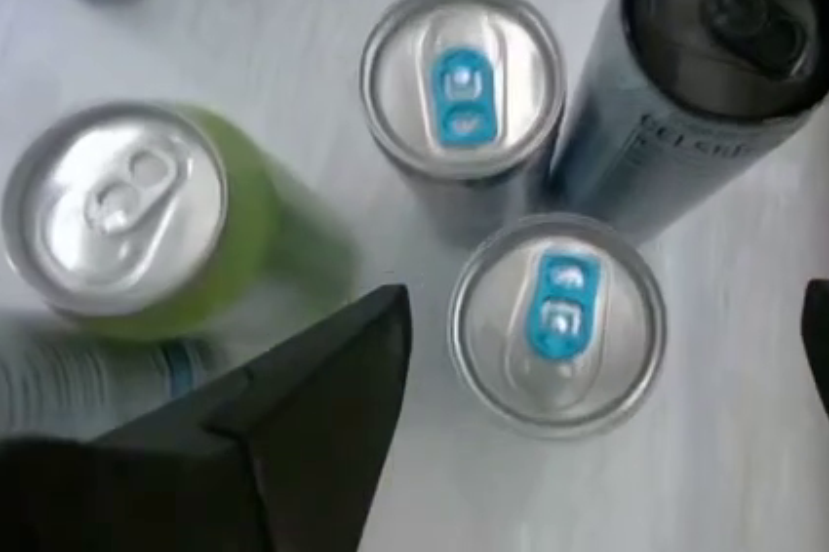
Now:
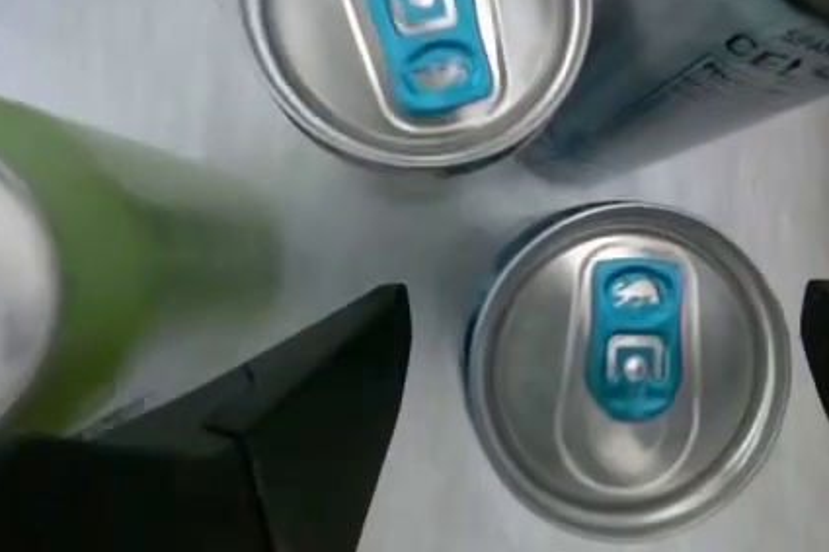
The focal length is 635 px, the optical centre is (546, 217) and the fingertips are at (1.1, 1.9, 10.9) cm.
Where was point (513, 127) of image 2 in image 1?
[508, 159]
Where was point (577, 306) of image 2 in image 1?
[526, 281]
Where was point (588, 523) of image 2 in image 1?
[529, 431]
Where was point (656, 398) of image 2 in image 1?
[573, 349]
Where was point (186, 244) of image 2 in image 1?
[293, 235]
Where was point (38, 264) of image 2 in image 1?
[215, 208]
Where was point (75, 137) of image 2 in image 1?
[248, 144]
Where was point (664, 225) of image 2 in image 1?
[591, 236]
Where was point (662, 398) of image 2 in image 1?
[577, 349]
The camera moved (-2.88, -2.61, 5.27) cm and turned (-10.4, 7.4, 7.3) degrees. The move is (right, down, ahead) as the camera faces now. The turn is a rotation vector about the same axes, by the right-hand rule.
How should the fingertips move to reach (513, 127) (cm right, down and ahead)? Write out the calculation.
Same point in image 1: (508, 159)
Lens distortion: small
Without the rotation = (508, 159) rotated by (10.4, -7.4, -7.3) degrees = (407, 49)
Parallax in x = 407 - 513 = -106 px
Pixels from centre = 407 - 546 = -139 px
Depth = (focal length × move right - pixels from centre × move ahead) / parallax = (635 × (-2.88) - (-139) × 5.27) / (-106) = (-1828.8 - (-732.53)) / (-106) = -1096.27 / (-106) = 10.3 cm
Right of the camera = (x - centre x) × depth / focal length = (513 - 546) × 10.3 / 635 = -0.5 cm
Down from the camera = (y - centre y) × depth / focal length = (127 - 217) × 10.3 / 635 = -1.5 cm
From the fingertips = (right, down, depth) - fingertips = (-0.5, -1.5, 10.3) - (1.1, 1.9, 10.9) = (-1.6, -3.4, -0.6) cm
Between the fingers? no
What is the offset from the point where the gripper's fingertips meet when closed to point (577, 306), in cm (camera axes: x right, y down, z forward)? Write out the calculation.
Same point in image 1: (526, 281)
Lens distortion: small
Without the rotation = (526, 281) rotated by (10.4, -7.4, -7.3) degrees = (444, 173)
Parallax in x = 444 - 577 = -133 px
Pixels from centre = 444 - 546 = -102 px
Depth = (focal length × move right - pixels from centre × move ahead) / parallax = (635 × (-2.88) - (-102) × 5.27) / (-133) = (-1828.8 - (-537.54)) / (-133) = -1291.26 / (-133) = 9.7 cm
Right of the camera = (x - centre x) × depth / focal length = (577 - 546) × 9.7 / 635 = 0.5 cm
Down from the camera = (y - centre y) × depth / focal length = (306 - 217) × 9.7 / 635 = 1.4 cm
From the fingertips = (right, down, depth) - fingertips = (0.5, 1.4, 9.7) - (1.1, 1.9, 10.9) = (-0.6, -0.5, -1.2) cm
Between the fingers? yes
